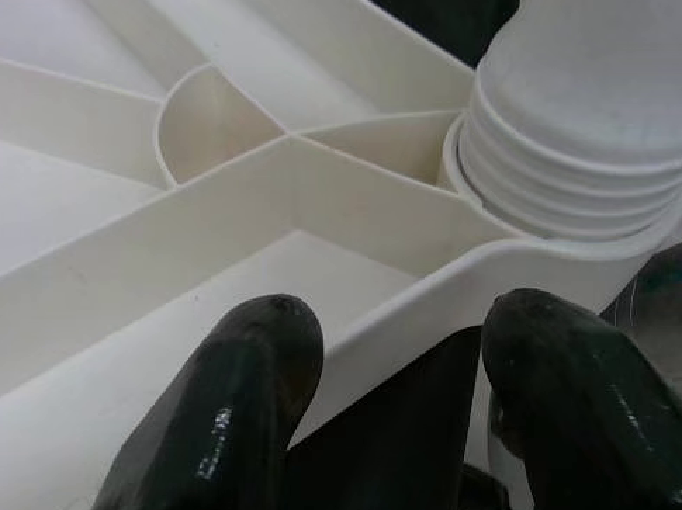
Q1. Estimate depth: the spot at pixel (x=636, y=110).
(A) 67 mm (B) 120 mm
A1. B

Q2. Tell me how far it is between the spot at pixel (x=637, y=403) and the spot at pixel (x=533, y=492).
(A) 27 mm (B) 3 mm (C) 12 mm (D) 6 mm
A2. A

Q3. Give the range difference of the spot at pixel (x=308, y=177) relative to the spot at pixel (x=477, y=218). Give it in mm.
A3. 26 mm

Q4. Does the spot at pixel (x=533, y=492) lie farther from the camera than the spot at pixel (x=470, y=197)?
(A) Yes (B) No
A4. B

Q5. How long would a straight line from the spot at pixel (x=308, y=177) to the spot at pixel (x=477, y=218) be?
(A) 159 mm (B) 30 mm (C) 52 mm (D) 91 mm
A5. C

